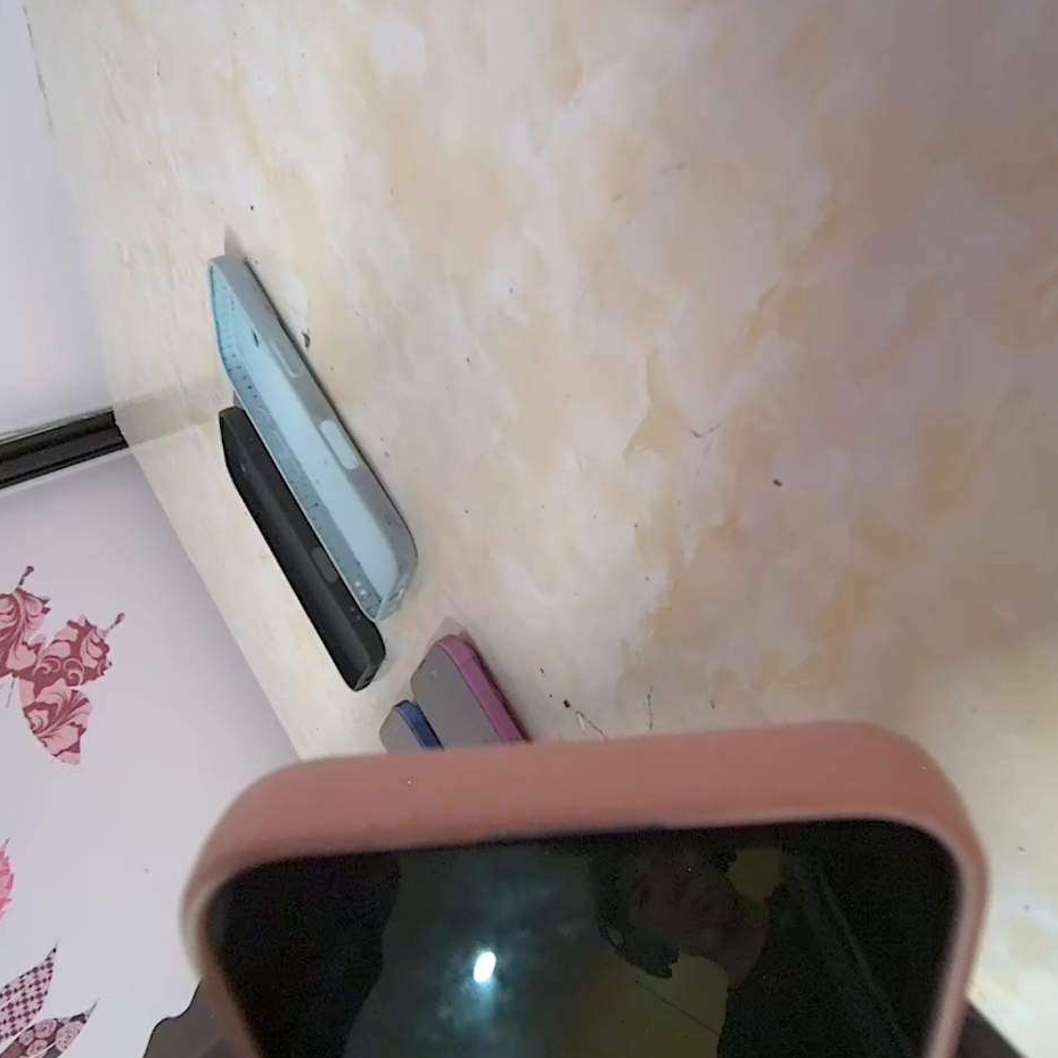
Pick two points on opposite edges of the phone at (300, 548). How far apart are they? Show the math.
True span ≈ 15.1 cm
Endpoints: (223, 410), (372, 677)
Span in the image = √((372 - 223)² + (677 - 410)²) = 306 px
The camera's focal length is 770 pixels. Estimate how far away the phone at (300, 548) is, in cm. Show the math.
Distance from the camera = focal length × true span / span in the image = 770 × 15.1 / 306 = 38.0 cm
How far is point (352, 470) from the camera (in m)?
0.301
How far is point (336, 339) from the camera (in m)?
0.282
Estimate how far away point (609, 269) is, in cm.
16.1
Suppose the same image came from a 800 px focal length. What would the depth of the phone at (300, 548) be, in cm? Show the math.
Distance from the camera = focal length × true span / span in the image = 800 × 15.1 / 306 = 39.5 cm
